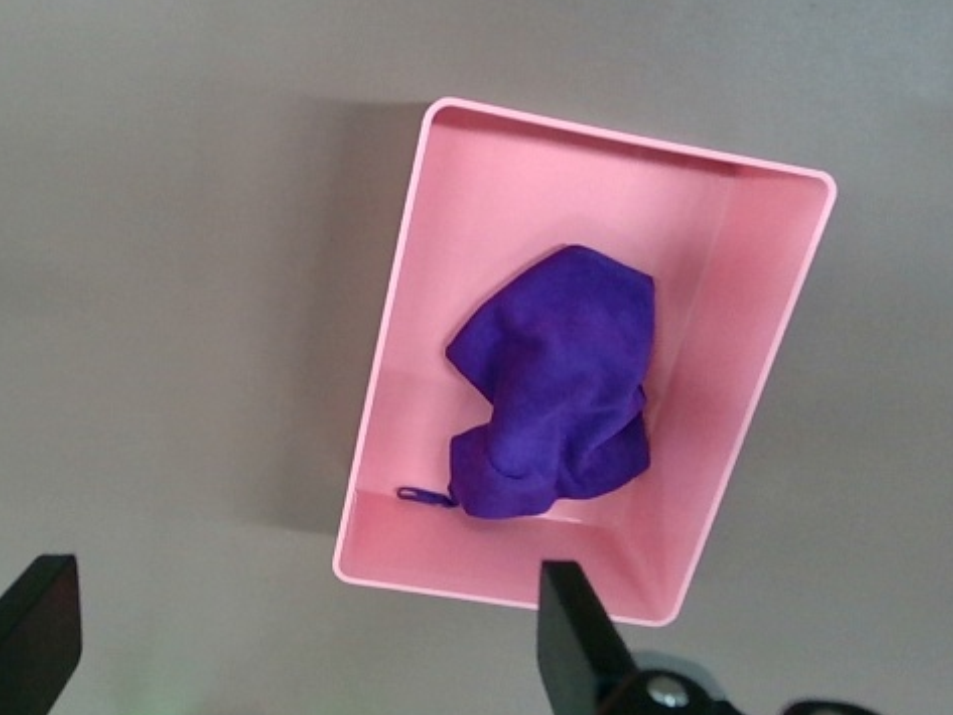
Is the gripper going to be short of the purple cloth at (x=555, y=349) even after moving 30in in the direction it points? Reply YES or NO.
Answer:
NO.
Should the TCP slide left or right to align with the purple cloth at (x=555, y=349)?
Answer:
Right.
